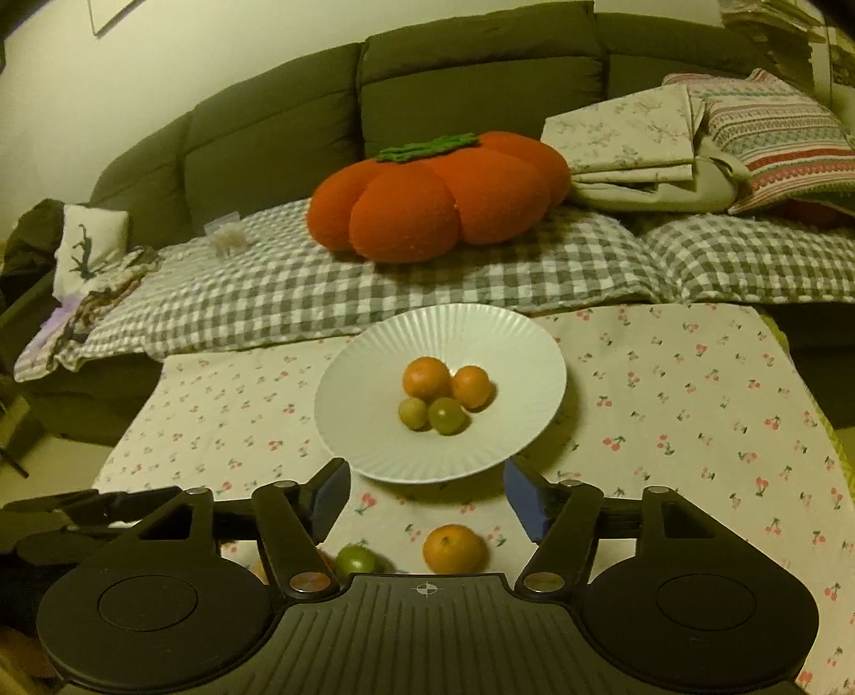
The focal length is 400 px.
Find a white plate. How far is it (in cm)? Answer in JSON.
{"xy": [360, 392], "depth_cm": 35.8}
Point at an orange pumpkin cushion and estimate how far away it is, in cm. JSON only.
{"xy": [405, 208], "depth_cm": 40.6}
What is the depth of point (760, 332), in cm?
30.7
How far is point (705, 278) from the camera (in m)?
0.367
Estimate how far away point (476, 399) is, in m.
0.325
